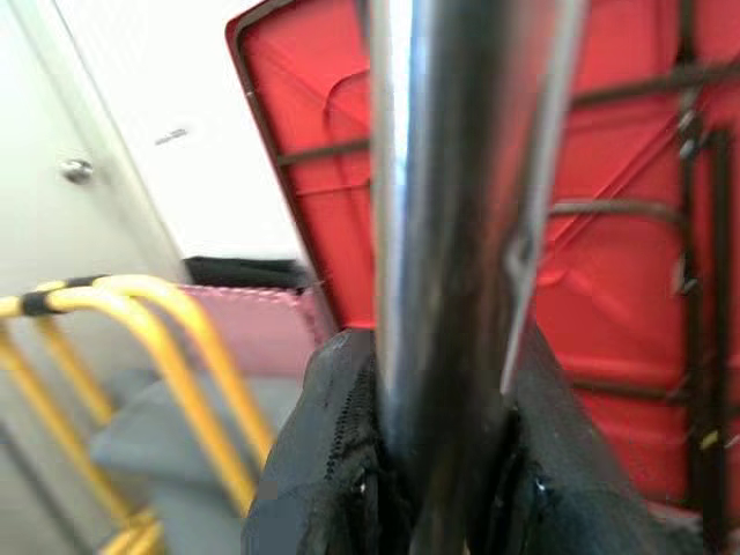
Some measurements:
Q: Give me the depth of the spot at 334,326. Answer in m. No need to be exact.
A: 0.92m.
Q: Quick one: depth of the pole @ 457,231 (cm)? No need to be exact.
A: 6cm.
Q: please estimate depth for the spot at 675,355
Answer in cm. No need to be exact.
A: 58cm.
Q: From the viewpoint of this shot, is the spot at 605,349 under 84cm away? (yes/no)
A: Yes.
